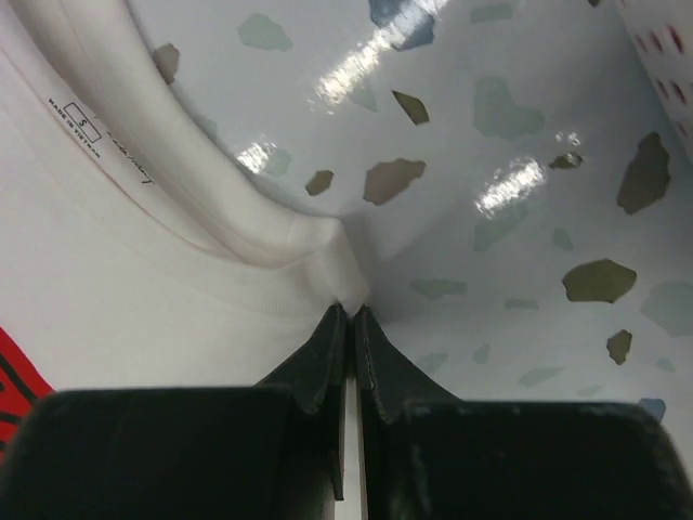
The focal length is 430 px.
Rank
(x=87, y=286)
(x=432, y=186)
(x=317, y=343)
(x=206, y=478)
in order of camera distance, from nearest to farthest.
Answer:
(x=206, y=478)
(x=317, y=343)
(x=432, y=186)
(x=87, y=286)

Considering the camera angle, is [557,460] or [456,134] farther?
[456,134]

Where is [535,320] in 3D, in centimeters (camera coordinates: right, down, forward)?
(6.1, 1.8, 14.3)

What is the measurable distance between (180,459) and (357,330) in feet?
0.299

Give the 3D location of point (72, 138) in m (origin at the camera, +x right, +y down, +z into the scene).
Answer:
(-0.092, -0.042, 0.137)

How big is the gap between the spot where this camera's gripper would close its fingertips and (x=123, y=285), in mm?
87

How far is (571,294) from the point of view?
138 millimetres

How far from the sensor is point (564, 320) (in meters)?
0.142

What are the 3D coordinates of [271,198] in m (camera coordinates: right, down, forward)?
(-0.028, -0.022, 0.140)

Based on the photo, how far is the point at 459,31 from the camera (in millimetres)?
113

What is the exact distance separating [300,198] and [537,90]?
76mm

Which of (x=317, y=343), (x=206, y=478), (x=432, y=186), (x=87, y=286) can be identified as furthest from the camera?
(x=87, y=286)

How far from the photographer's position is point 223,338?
6.41 inches

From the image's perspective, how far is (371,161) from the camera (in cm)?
13.0

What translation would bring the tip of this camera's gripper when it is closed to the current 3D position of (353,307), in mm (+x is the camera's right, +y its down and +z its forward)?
(1, -4, -2)

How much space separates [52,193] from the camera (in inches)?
5.86

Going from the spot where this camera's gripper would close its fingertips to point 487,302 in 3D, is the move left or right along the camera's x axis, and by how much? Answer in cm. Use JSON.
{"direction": "right", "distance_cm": 4.6}

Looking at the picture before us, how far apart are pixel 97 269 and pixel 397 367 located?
0.127 m

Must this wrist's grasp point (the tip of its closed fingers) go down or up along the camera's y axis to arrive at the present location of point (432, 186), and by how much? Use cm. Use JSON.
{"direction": "up", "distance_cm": 4.2}

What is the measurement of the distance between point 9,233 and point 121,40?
8.8 centimetres

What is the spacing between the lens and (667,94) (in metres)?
0.098

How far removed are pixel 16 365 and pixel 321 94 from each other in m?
0.176

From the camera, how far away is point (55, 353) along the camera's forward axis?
0.178m

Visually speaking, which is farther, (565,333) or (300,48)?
(565,333)

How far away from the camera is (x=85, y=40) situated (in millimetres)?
127

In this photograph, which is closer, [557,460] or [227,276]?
[557,460]

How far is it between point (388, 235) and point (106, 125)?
0.320 feet
